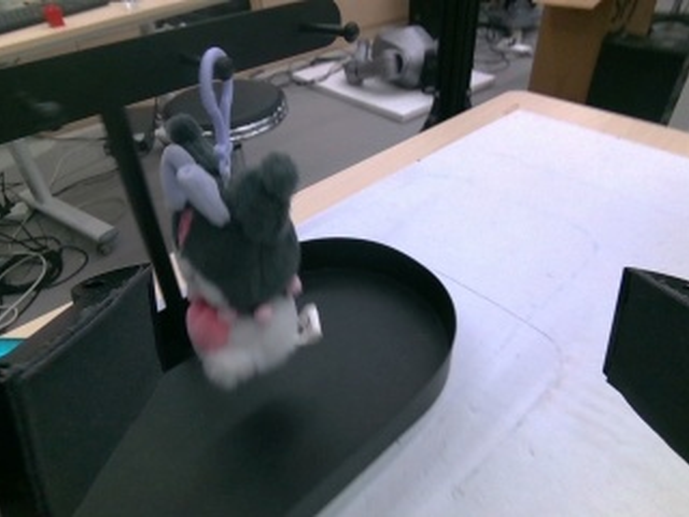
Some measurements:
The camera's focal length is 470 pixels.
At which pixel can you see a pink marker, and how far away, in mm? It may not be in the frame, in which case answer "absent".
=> absent
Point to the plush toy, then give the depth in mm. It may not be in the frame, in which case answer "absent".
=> (x=242, y=270), 222 millimeters
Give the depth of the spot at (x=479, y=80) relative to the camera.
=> 2393 millimeters
